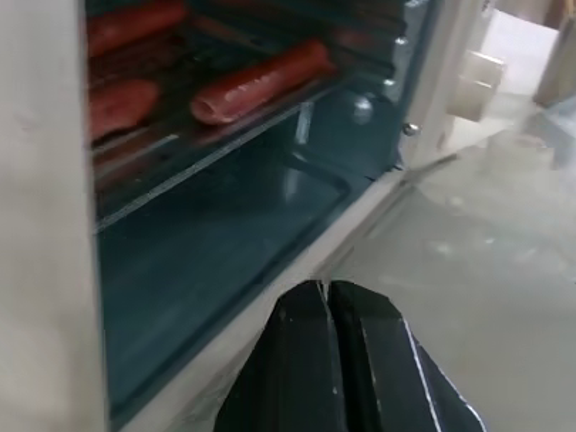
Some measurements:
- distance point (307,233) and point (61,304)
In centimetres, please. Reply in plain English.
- The estimated distance from point (61,304) to point (307,233) is 21.7 cm.
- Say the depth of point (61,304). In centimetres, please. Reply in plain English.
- The depth of point (61,304) is 9.9 cm.
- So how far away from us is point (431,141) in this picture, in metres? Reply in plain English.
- The z-distance from the camera to point (431,141) is 0.343 m.
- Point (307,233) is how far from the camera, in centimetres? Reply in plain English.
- The range from the camera to point (307,233) is 31.0 cm.
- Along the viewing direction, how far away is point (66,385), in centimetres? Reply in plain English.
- The range from the camera to point (66,385) is 11.0 cm.
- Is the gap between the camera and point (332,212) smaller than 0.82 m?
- yes
